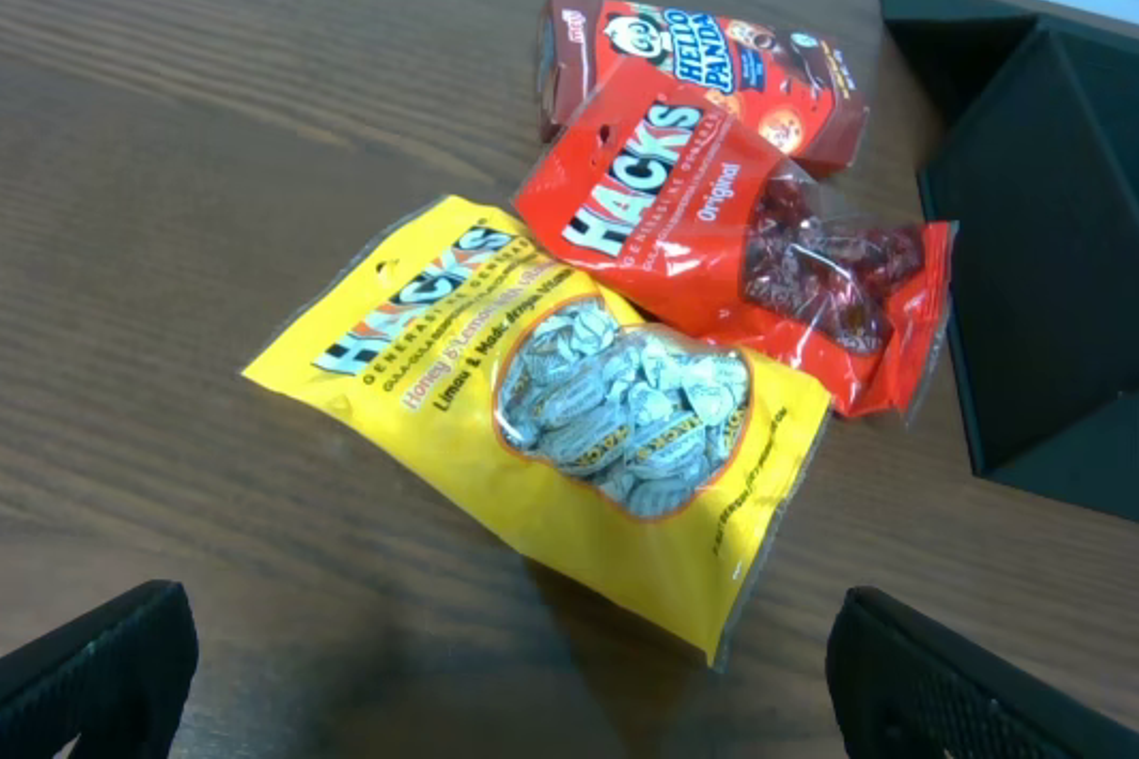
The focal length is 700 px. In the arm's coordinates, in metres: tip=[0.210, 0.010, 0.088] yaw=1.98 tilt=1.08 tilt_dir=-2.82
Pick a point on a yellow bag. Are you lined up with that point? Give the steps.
Yellow bag: pixel (614, 439)
Going straight down, the gripper lands at: (437, 731)
Error right in the image ≈ 0.040 m
Error up in the image ≈ 0.068 m
Image right, in the arm's axes = (cos(yaw), sin(yaw)) = (cos(1.98), sin(1.98)) = (-0.398, 0.917)
Image up, in the arm's axes = (-sin(yaw), cos(yaw)) = (-0.917, -0.398)
Move = error right × image right + error up × image up = 0.040 × (-0.398, 0.917) + 0.068 × (-0.917, -0.398) = (-0.078, 0.010) m
New position = tip + move = (0.210, 0.010) + (-0.078, 0.010) = (0.132, 0.020) m
Length of the move = √((-0.078)² + 0.010²) = 0.079 m
Lined up (within 0.02 m)? 0.079 ≥ 0.02, so no
